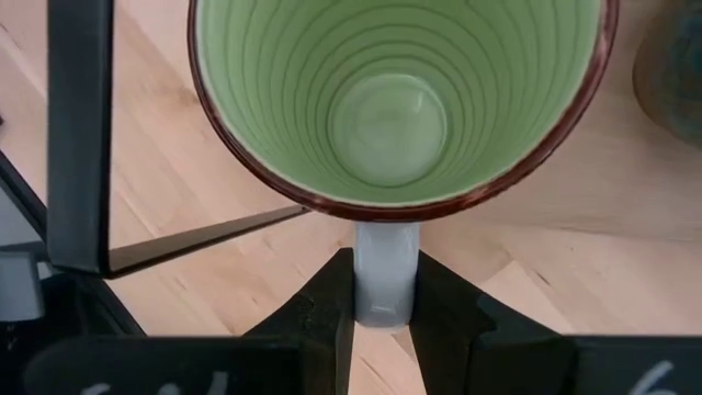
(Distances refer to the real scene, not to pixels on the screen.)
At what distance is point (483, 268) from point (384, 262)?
0.159 m

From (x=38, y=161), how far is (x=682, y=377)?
367 mm

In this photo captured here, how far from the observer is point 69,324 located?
11.10 inches

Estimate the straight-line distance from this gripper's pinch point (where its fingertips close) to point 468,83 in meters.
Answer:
0.063

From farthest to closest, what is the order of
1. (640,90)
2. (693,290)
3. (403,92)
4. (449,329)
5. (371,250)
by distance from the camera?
(693,290), (640,90), (403,92), (371,250), (449,329)

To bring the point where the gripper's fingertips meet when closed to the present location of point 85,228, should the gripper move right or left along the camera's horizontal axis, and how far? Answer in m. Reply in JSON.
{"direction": "left", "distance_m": 0.054}

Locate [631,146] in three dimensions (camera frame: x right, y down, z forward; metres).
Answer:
(0.142, -0.027, 0.176)

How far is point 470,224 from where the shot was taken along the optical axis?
224mm

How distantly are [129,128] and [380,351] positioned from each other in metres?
0.241

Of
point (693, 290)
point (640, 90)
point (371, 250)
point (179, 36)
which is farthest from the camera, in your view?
point (179, 36)

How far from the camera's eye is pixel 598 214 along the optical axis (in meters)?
0.199

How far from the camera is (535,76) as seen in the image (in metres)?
0.083

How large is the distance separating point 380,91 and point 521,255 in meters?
0.151

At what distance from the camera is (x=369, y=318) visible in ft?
0.304

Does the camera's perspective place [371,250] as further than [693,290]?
No

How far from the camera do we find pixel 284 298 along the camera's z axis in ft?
0.827

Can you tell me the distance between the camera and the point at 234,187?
0.249 m

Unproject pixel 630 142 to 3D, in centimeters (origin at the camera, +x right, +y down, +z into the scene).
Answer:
(14.1, -2.9, 17.6)

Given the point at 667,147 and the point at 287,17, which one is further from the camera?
the point at 667,147

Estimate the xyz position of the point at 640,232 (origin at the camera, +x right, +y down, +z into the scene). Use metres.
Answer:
(0.170, 0.019, 0.204)

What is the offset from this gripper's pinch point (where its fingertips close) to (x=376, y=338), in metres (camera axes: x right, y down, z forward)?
(0.009, 0.075, 0.130)

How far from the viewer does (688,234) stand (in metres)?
0.201

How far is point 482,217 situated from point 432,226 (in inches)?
1.21

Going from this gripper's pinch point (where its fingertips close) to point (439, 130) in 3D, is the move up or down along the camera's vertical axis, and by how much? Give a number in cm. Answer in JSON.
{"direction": "up", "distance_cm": 4.4}

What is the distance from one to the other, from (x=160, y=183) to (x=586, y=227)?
0.929ft

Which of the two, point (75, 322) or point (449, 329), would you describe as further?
point (75, 322)

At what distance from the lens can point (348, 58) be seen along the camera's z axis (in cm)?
12.3
